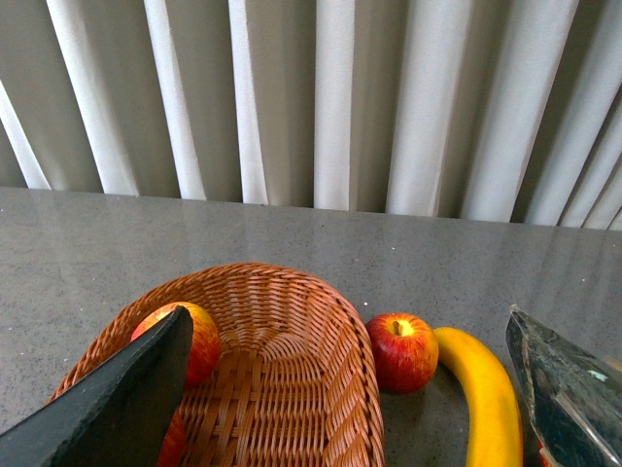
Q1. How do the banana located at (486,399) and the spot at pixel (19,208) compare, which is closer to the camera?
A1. the banana located at (486,399)

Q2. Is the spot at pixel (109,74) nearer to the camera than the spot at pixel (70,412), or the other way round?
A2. the spot at pixel (70,412)

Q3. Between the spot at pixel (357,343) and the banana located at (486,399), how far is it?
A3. 119 mm

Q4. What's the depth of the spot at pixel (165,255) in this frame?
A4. 556 mm

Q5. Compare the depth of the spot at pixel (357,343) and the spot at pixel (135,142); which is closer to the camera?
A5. the spot at pixel (357,343)

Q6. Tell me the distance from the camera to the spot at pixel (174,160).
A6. 703 mm

